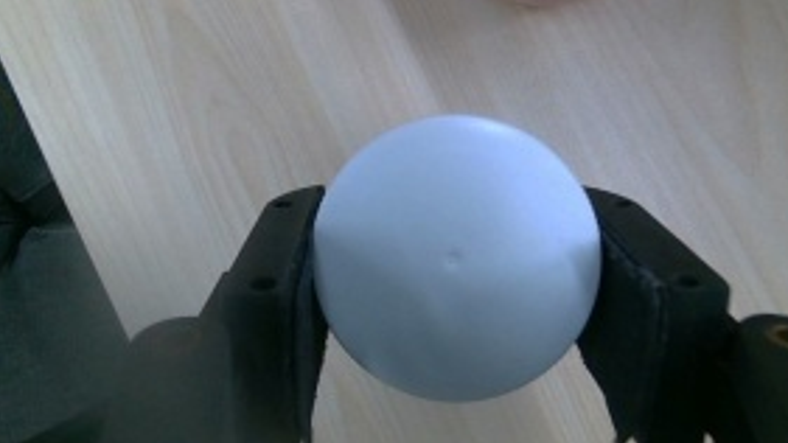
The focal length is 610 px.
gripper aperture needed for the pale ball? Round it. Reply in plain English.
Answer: From the image, the width of the pale ball is estimated at 0.04 m.
